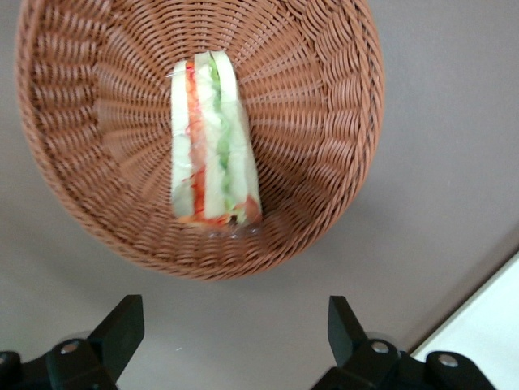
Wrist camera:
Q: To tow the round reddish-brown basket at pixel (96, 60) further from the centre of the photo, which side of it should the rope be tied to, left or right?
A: Left.
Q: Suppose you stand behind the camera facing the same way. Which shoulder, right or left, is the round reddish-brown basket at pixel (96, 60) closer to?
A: Left.
